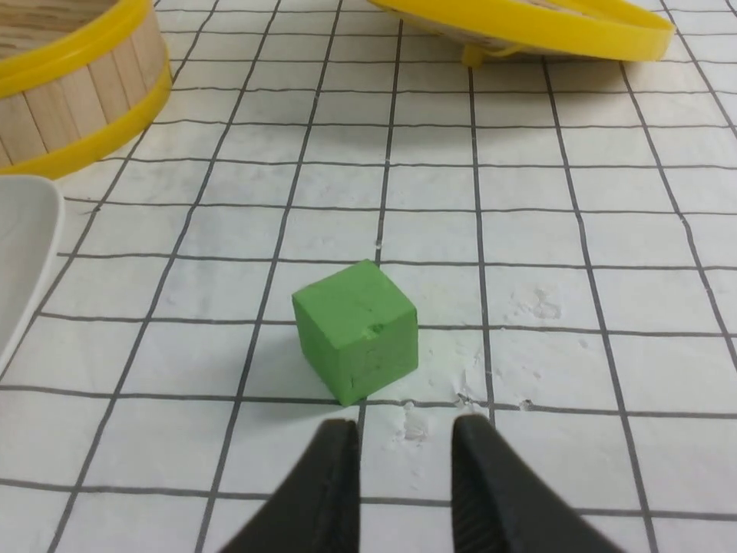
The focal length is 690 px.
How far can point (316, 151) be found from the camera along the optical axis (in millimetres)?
392

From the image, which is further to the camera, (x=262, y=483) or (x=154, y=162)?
(x=154, y=162)

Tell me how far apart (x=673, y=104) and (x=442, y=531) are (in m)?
0.309

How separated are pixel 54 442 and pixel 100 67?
210 mm

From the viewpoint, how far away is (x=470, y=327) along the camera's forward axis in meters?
0.288

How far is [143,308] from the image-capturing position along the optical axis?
30.4cm

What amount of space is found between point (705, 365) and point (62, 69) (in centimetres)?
32.8

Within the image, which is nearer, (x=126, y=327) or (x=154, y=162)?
(x=126, y=327)

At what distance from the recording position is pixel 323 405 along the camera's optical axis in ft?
0.858

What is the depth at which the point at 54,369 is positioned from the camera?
28.0cm

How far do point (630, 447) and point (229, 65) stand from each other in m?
0.356

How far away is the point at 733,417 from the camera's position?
0.822 ft

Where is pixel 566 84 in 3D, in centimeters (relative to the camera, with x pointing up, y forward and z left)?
(12.0, 43.7, -12.4)

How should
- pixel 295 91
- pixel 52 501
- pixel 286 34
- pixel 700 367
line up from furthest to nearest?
1. pixel 286 34
2. pixel 295 91
3. pixel 700 367
4. pixel 52 501

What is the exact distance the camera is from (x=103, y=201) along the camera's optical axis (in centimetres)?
36.3

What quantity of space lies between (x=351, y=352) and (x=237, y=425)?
5.3 cm

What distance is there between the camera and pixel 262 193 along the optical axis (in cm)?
36.4

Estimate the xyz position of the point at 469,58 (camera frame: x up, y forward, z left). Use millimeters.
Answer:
(140, 452, -65)

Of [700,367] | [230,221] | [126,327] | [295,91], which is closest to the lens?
[700,367]

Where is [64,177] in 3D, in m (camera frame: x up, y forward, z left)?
(0.053, 0.380, 0.164)

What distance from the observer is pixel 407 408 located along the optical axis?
0.849 feet

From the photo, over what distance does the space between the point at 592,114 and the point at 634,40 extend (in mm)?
59

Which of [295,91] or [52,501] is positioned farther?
[295,91]
